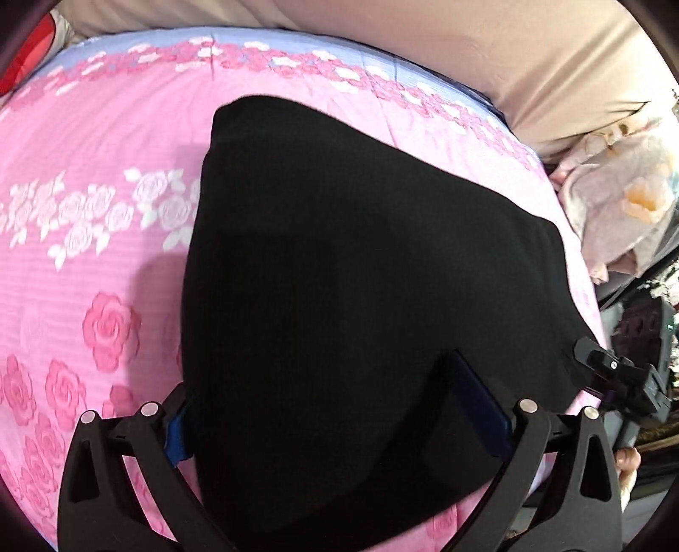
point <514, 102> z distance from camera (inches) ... 15.3
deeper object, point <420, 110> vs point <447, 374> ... point <420, 110>
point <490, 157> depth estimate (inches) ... 13.1
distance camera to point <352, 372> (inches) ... 3.8
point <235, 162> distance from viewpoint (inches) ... 4.1
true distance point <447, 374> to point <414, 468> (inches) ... 1.8
